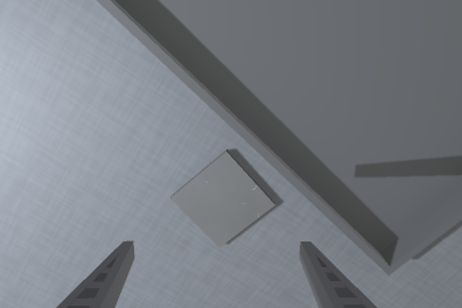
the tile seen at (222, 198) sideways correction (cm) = 0.3 right
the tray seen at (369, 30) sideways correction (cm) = 8.0 right
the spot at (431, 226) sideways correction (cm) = 12.8 right
